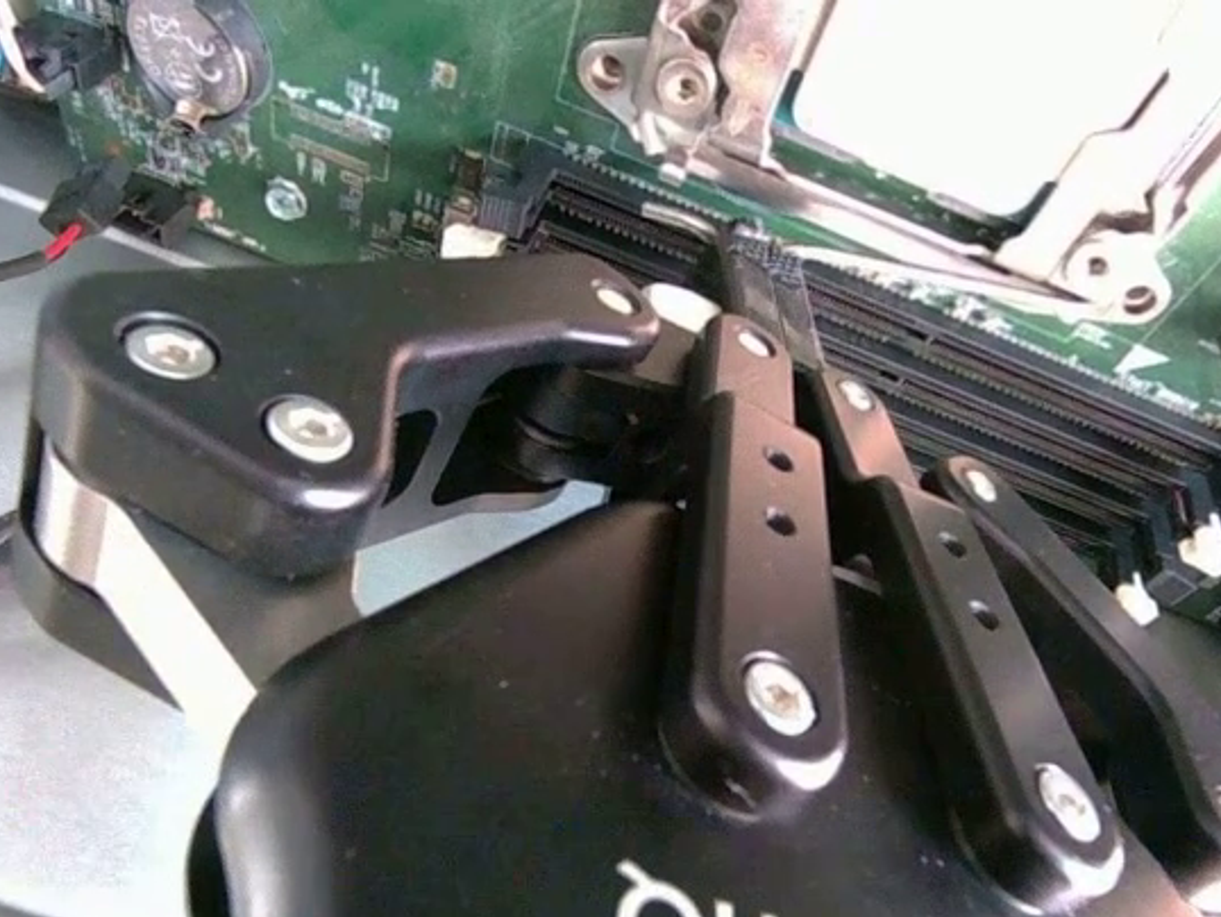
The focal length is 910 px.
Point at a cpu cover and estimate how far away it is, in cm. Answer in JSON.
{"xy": [1124, 171], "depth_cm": 12.8}
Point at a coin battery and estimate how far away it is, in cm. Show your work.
Pixel: (180, 51)
Edges: (135, 64), (271, 64)
Size in the image = 271 - 135 = 136 px
Real size ≈ 2.3 cm
Depth = focal length × real size / size in the image = 910 × 2.3 / 136 = 15.4 cm
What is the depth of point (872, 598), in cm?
8.9
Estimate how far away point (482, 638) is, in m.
0.06
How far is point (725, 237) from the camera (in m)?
0.15
